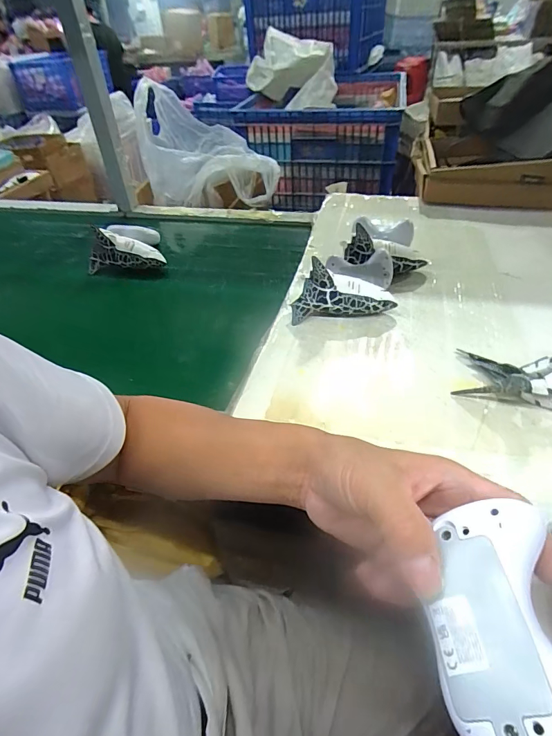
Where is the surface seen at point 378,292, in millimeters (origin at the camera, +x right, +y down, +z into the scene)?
(162, -120, 635)

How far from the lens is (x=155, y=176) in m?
1.166

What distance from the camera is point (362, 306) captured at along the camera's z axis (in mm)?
636

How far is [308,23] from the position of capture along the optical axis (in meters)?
2.149

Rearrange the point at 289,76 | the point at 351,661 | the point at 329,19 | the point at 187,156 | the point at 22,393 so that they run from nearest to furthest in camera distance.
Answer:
the point at 22,393 < the point at 351,661 < the point at 187,156 < the point at 289,76 < the point at 329,19

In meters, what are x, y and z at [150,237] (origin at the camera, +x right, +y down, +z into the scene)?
(-0.274, -0.285, 0.877)

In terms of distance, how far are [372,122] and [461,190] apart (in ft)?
2.322

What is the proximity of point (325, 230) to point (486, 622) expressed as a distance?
2.805ft

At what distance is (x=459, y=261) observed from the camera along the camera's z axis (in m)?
0.774

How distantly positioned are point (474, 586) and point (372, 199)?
0.981 meters

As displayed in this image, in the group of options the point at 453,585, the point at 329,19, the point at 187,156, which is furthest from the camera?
the point at 329,19

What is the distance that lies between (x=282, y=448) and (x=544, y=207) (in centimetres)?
94.0

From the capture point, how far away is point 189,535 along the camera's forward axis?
0.958 meters

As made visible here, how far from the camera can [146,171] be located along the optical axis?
1.173 metres

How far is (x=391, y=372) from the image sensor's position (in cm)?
56.9

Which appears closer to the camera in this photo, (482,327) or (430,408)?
(430,408)

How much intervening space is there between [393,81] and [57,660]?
2.448 m

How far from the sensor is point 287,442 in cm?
30.7

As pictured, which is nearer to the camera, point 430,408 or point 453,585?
point 453,585

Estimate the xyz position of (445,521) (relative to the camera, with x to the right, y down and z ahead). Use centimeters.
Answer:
(9.4, 8.6, 22.4)

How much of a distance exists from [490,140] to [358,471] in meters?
1.176

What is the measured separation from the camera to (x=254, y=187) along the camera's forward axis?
1191 mm

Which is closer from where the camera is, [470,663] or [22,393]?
[470,663]
